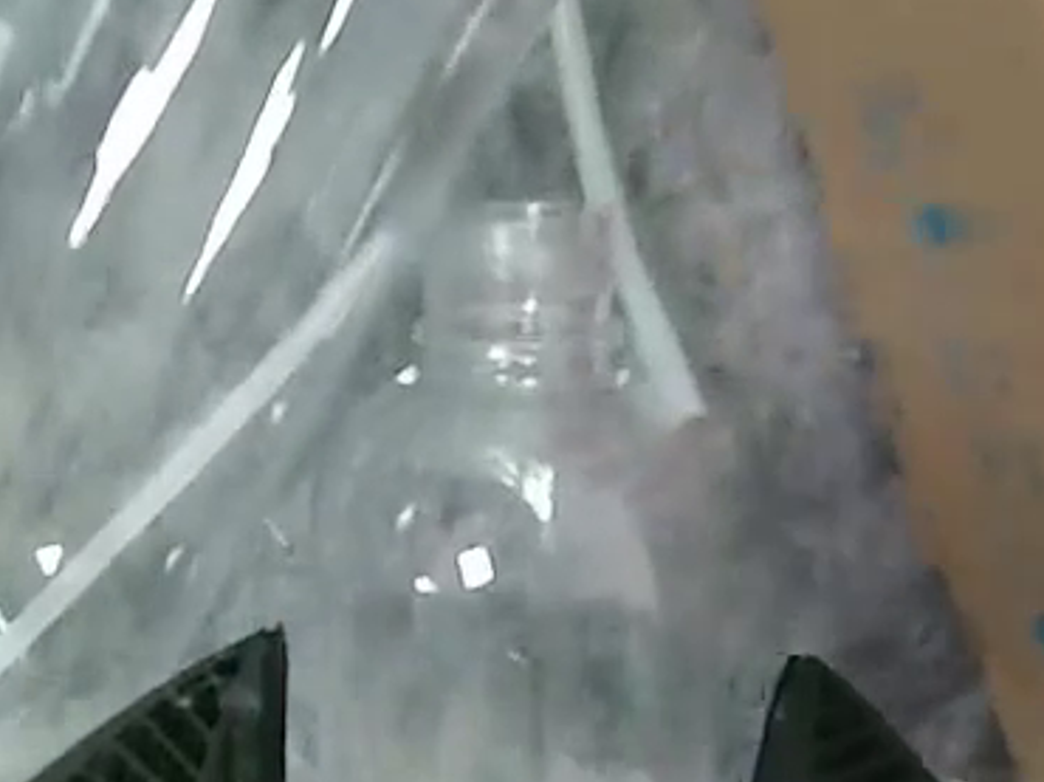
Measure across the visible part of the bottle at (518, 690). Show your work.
True size: about 4.3 cm
Opposite edges: (325, 727), (677, 660)
Size in the image = sqrt((677 - 325)^2 + (727 - 660)^2) = 358 px
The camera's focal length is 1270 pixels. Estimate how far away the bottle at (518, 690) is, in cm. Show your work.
Depth = focal length * true size / size in the image = 1270 * 4.3 / 358 = 15.3 cm
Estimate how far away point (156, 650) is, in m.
0.149
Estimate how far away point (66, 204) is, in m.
0.135
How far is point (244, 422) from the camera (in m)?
0.143
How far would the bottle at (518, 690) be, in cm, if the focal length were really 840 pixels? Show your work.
Depth = focal length * true size / size in the image = 840 * 4.3 / 358 = 10.1 cm
